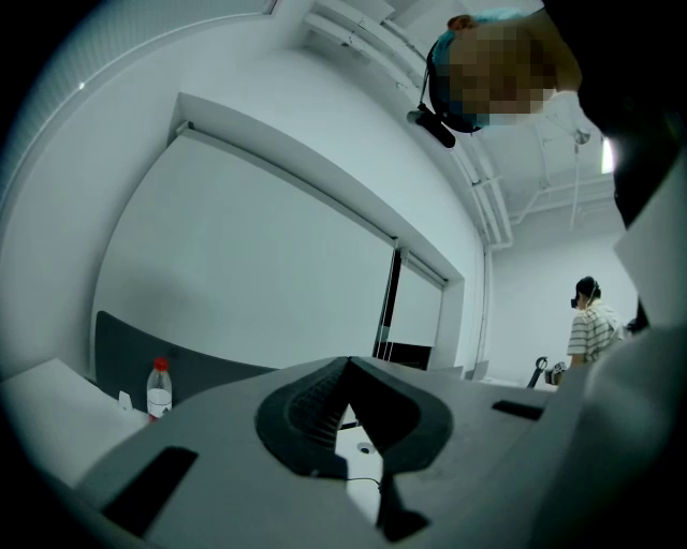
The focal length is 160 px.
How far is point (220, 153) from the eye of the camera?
48.2 centimetres

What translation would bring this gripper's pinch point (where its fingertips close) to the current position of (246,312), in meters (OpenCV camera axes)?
(-0.349, 0.086, 0.403)

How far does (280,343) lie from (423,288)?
1.077 m

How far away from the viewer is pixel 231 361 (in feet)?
1.072

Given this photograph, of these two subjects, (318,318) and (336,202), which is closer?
(318,318)

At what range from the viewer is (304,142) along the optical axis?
52.3 centimetres

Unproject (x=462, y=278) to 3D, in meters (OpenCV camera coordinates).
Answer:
(1.069, 0.045, 1.259)

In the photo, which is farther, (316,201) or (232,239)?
(316,201)

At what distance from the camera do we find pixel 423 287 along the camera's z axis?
1187mm

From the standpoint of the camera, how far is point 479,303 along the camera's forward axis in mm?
1600

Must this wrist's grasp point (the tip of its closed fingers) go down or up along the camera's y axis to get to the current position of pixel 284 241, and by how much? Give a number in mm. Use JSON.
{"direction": "up", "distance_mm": 179}

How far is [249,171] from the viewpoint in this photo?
55.0 cm

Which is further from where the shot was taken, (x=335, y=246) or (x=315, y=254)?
(x=335, y=246)

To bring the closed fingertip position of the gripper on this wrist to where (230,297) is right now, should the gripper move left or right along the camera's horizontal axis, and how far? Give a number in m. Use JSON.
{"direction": "left", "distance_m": 0.398}

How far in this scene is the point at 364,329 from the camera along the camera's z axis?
785 mm

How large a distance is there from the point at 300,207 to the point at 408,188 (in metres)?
0.672

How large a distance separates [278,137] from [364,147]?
0.440m

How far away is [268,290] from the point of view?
566 millimetres

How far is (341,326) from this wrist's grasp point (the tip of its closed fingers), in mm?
637

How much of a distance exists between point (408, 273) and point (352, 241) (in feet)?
1.764

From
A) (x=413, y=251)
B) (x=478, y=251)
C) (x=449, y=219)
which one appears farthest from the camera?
(x=478, y=251)

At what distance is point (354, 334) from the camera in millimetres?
750

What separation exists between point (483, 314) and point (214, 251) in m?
2.742

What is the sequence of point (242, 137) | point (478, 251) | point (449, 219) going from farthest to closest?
point (478, 251)
point (449, 219)
point (242, 137)

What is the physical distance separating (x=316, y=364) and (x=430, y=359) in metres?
1.525

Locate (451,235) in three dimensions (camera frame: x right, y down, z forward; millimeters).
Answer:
(907, -319, 1186)

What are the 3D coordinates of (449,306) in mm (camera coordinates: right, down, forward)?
(947, 294, 1275)
